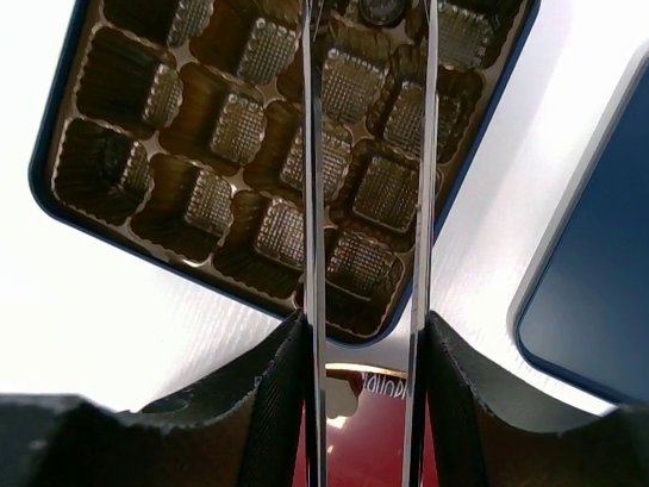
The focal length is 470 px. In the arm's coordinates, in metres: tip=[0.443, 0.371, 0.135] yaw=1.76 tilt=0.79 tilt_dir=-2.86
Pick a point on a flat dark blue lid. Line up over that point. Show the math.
Flat dark blue lid: at (641, 218)
Spot straight below the gripper: (385, 283)
Gap right in the image ≈ 0.134 m
Gap up in the image ≈ 0.035 m
Image right, in the arm's axes = (cos(yaw), sin(yaw)) = (cos(1.76), sin(1.76)) = (-0.188, 0.982)
Image up, in the arm's axes = (-sin(yaw), cos(yaw)) = (-0.982, -0.188)
Move = gap right × image right + gap up × image up = 0.134 × (-0.188, 0.982) + 0.035 × (-0.982, -0.188) = (-0.060, 0.125) m
Target = tip + move = (0.443, 0.371) + (-0.060, 0.125) = (0.383, 0.496) m
Length of the move = √((-0.060)² + 0.125²) = 0.139 m
Lined up before moving (within 0.02 m)? 0.139 ≥ 0.02, so no
